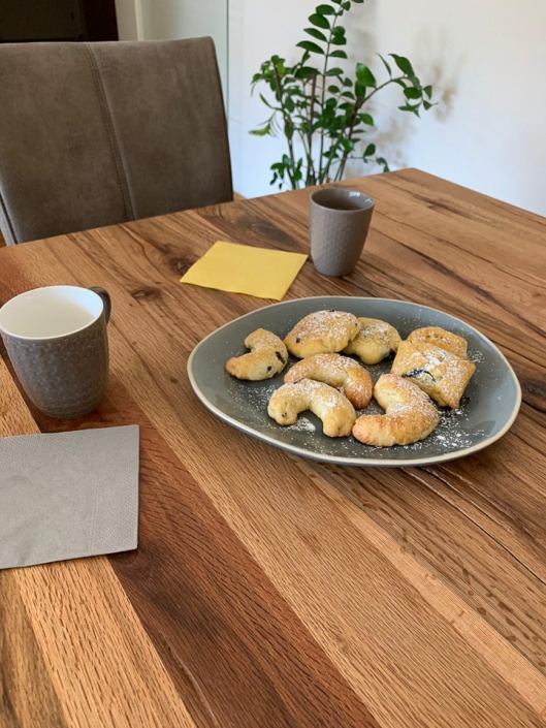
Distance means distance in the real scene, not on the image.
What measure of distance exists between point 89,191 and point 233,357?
0.73 m

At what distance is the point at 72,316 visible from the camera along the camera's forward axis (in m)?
0.61

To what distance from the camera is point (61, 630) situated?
40 cm

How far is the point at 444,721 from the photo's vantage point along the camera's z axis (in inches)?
14.4

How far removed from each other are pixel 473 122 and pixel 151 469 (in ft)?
5.86

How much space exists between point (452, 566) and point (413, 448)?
0.12m

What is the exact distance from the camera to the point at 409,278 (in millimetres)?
889

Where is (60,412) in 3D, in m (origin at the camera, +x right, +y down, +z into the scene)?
(-0.22, 0.05, 0.58)

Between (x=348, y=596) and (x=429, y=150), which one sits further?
(x=429, y=150)

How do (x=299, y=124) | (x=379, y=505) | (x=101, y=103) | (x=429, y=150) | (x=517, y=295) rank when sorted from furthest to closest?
(x=299, y=124), (x=429, y=150), (x=101, y=103), (x=517, y=295), (x=379, y=505)

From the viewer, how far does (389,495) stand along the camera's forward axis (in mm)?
520

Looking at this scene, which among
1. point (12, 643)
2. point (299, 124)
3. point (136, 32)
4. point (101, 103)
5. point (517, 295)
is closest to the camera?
point (12, 643)

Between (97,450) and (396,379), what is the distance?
317 millimetres

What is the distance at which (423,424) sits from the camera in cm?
55

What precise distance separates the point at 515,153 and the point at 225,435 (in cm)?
163

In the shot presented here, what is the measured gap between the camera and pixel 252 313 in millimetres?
731

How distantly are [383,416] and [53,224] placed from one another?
899 millimetres

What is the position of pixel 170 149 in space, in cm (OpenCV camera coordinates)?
(-23, -49, 127)

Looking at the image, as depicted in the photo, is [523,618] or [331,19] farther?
[331,19]

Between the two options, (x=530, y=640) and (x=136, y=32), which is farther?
(x=136, y=32)

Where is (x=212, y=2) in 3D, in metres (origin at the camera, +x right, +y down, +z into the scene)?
(-0.30, -1.81, 2.78)

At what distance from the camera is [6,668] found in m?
0.38

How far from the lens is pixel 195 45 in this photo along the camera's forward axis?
1252 millimetres
